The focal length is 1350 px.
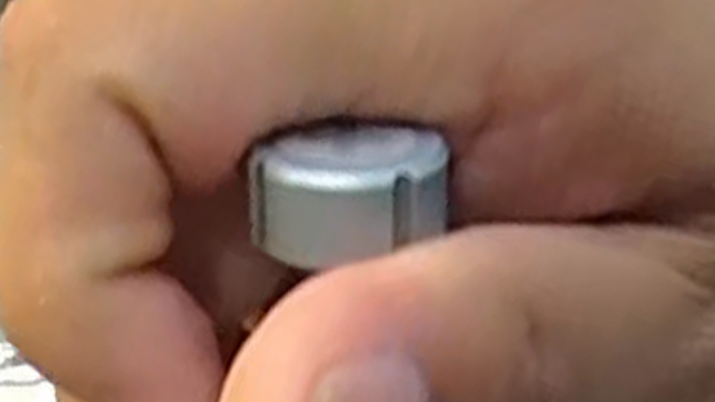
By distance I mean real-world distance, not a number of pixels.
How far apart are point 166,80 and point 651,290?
4.7 centimetres

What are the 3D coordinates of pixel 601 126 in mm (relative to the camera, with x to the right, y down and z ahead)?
(21, -6, 119)

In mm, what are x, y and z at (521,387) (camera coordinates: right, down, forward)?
(13, 15, 110)

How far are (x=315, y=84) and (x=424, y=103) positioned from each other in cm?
1.0

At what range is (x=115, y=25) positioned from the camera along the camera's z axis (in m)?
0.109

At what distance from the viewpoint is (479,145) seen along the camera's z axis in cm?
12.1

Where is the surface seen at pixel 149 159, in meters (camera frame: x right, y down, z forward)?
(-0.017, -0.003, 0.110)

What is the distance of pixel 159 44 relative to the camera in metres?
0.108

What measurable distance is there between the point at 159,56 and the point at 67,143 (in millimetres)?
10

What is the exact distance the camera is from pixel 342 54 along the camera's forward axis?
0.371 ft

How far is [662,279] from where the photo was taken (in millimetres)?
124

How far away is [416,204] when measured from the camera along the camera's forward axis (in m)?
0.112

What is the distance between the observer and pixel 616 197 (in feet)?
0.406

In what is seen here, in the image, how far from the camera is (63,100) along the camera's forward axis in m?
0.107

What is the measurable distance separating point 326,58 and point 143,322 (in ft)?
0.089

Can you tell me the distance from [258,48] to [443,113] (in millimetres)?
18

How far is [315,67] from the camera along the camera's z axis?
11.3 centimetres
